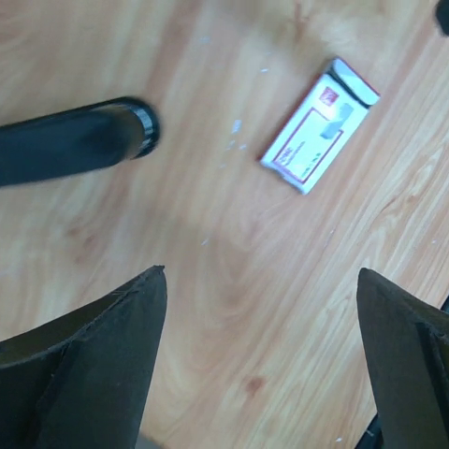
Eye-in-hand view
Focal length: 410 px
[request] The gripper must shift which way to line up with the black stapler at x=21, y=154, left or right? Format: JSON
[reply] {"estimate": "left"}
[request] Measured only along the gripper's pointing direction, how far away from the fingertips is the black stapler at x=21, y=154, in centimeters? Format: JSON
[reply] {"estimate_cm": 6.3}
